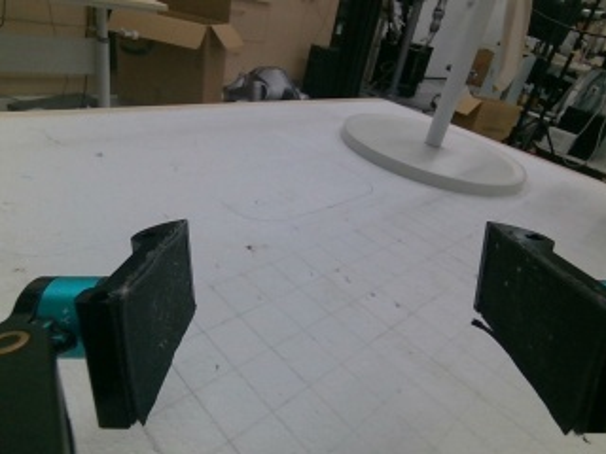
Query: Would the point at <139, 72> be farther from the viewpoint than the point at <186, 305>? Reply YES or NO.
Result: YES.
Query: Measure how far the point at <95, 29> and the point at <356, 244> are from each other. Use a full sentence.
Result: The distance from the point at <95, 29> to the point at <356, 244> is 76.5 inches.
Query: What's the distance to the point at <595, 114> from the camera position? Use a full sentence.
Result: Relative to the camera, the point at <595, 114> sits at a depth of 116.9 inches.
